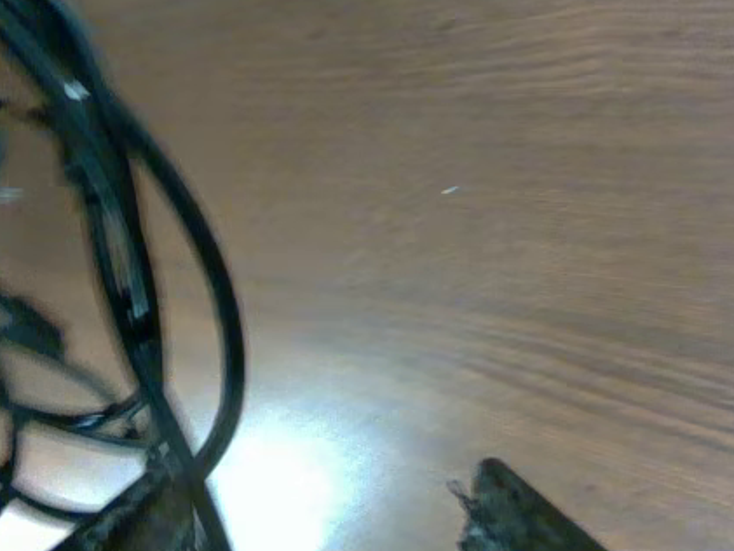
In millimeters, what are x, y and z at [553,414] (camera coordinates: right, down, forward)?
(101, 75, 312)

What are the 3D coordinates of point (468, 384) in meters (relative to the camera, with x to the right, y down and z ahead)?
(0.060, 0.065, 0.339)

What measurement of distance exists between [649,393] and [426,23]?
9.80 inches

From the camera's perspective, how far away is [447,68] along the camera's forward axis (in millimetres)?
347

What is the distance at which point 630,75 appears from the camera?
0.955 ft

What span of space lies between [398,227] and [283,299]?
11.0 cm

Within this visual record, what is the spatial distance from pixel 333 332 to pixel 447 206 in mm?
118

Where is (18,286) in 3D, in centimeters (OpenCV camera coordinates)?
(-41.9, 1.4, 65.5)

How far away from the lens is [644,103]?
0.944 ft

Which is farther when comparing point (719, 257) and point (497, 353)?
point (497, 353)

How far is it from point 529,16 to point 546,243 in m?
0.127

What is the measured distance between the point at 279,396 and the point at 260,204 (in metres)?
0.146

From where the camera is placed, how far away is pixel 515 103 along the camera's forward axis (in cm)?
32.4

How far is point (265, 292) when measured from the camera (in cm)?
42.9

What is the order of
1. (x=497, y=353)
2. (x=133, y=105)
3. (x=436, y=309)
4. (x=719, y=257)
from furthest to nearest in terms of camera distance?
(x=133, y=105)
(x=436, y=309)
(x=497, y=353)
(x=719, y=257)

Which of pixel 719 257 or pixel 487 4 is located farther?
pixel 487 4

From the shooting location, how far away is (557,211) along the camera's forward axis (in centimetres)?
31.1

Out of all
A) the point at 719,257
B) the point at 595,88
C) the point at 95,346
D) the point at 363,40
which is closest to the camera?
the point at 719,257

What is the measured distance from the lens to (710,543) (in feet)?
0.892

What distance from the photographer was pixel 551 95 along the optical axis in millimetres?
313

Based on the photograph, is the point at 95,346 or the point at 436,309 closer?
the point at 436,309

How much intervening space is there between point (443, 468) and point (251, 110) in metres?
0.296

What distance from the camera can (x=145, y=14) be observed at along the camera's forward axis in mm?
516
